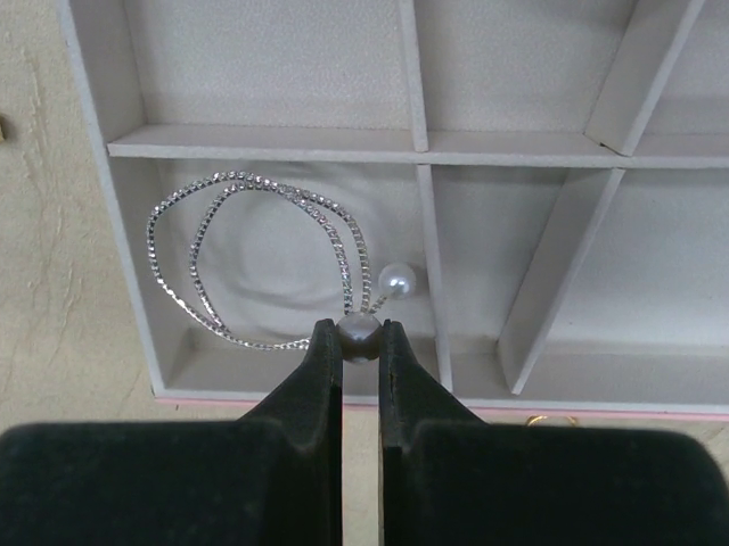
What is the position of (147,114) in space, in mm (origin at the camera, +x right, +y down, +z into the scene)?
(-66, -48, 150)

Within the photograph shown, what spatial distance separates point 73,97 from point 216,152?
62mm

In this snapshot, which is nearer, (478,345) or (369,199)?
(369,199)

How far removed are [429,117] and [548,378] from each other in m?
0.098

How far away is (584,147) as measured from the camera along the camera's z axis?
0.424 ft

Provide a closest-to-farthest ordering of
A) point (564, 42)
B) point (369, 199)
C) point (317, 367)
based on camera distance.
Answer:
1. point (317, 367)
2. point (564, 42)
3. point (369, 199)

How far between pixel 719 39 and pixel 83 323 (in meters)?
0.226

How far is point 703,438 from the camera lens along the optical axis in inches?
7.98

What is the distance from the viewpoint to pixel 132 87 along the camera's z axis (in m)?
0.141

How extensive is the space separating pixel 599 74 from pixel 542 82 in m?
0.016

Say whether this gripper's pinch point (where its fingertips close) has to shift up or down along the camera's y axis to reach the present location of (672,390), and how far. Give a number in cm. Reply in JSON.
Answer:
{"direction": "down", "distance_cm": 2.2}

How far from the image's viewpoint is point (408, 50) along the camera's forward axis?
0.122 metres

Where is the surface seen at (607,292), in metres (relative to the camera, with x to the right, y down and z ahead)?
(0.085, 0.007, 0.171)

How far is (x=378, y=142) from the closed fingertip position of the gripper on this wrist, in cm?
5.5

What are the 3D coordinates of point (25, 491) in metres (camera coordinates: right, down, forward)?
(-0.022, 0.014, 0.031)

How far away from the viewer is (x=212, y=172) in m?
0.157

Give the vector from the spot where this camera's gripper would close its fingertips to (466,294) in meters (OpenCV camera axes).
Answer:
(0.037, -0.010, 0.027)

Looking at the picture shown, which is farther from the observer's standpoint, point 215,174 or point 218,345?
point 218,345

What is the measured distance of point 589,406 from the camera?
6.35 inches

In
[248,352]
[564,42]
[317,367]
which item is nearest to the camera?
[317,367]

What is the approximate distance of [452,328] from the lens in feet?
0.601

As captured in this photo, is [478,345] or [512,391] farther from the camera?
[478,345]

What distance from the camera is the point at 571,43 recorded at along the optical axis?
5.26 inches

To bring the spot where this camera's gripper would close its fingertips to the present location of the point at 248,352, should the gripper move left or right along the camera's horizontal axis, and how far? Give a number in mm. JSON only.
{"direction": "left", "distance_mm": 42}

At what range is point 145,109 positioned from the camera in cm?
14.9

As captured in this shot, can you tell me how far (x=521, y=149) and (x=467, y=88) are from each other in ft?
0.085

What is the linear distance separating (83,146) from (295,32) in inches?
3.11
